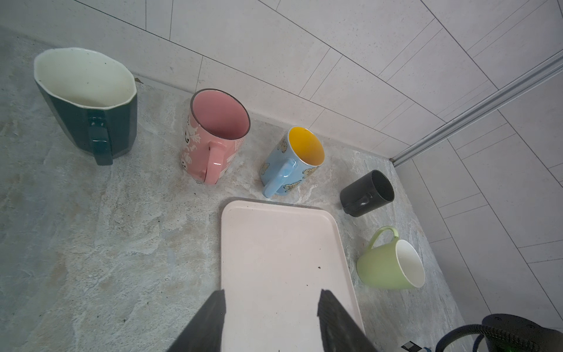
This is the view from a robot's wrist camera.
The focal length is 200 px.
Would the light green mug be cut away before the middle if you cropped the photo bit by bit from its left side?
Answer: No
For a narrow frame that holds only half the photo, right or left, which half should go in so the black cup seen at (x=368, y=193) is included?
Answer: Right
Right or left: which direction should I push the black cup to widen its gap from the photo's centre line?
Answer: Right
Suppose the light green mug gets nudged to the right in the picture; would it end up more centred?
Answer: No
